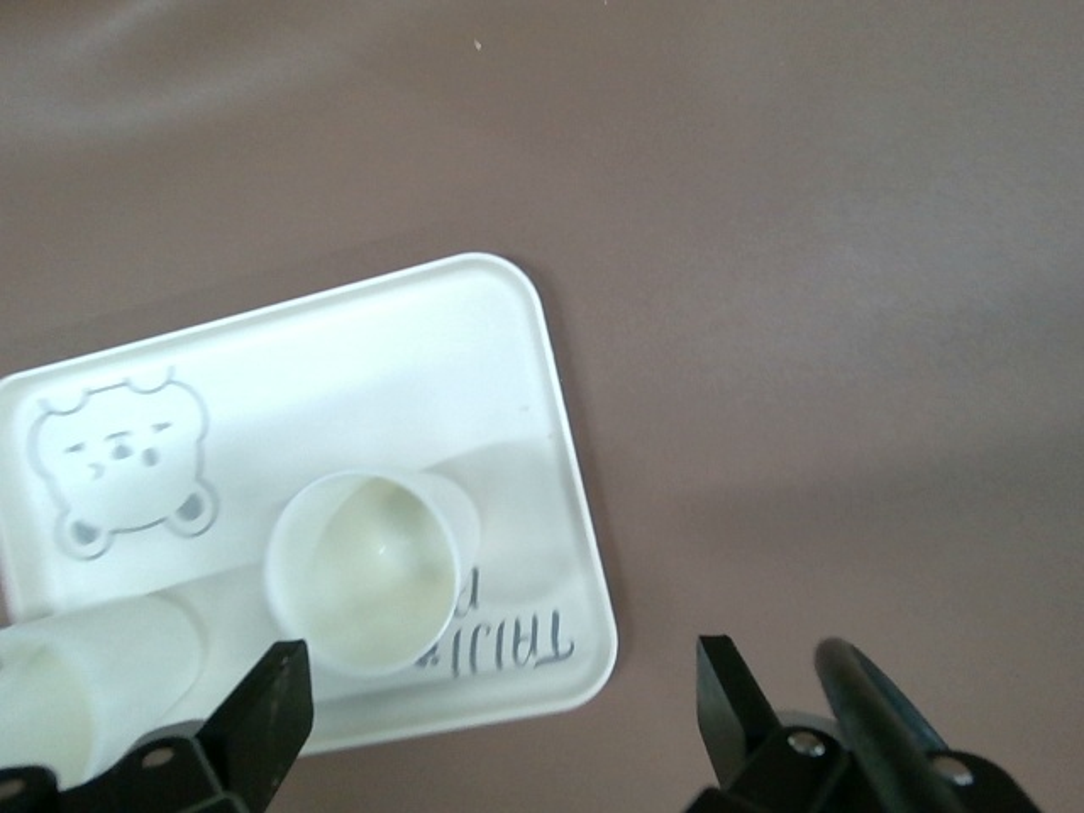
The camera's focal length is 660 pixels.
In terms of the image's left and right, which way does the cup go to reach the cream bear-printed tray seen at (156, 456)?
left
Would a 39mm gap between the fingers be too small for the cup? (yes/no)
Yes.
